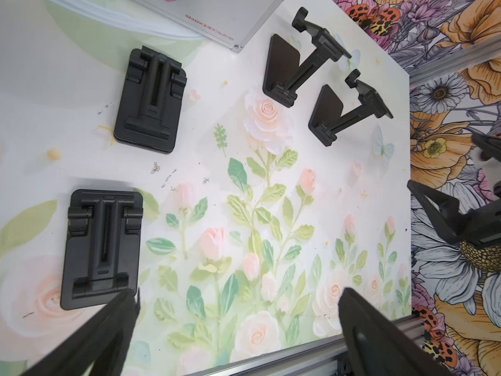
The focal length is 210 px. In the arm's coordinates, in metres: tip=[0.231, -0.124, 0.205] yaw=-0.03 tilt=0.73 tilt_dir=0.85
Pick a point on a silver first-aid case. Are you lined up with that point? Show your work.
Silver first-aid case: at (229, 21)
Spot straight below the gripper: (162, 233)
Offset right in the picture ≈ 0.077 m
Offset up in the picture ≈ 0.272 m
Picture right, in the arm's axes = (cos(yaw), sin(yaw)) = (cos(-0.03), sin(-0.03)) = (1.000, -0.030)
Picture up, in the arm's axes = (-sin(yaw), cos(yaw)) = (0.030, 1.000)
Move = offset right × picture right + offset up × picture up = 0.077 × (1.000, -0.030) + 0.272 × (0.030, 1.000) = (0.085, 0.270) m
Goal = tip + move = (0.231, -0.124) + (0.085, 0.270) = (0.316, 0.146) m
Distance to move = √(0.085² + 0.270²) = 0.283 m
Lined up (within 0.02 m)? 0.283 ≥ 0.02, so no
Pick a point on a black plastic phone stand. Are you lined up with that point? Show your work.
Black plastic phone stand: at (156, 76)
Spot straight below the gripper: (162, 233)
Offset right in the picture ≈ -0.015 m
Offset up in the picture ≈ 0.184 m
Picture right, in the arm's axes = (cos(yaw), sin(yaw)) = (cos(-0.03), sin(-0.03)) = (1.000, -0.030)
Picture up, in the arm's axes = (-sin(yaw), cos(yaw)) = (0.030, 1.000)
Move = offset right × picture right + offset up × picture up = -0.015 × (1.000, -0.030) + 0.184 × (0.030, 1.000) = (-0.009, 0.184) m
Goal = tip + move = (0.231, -0.124) + (-0.009, 0.184) = (0.222, 0.060) m
Distance to move = √((-0.009)² + 0.184²) = 0.184 m
Lined up (within 0.02 m)? 0.184 ≥ 0.02, so no
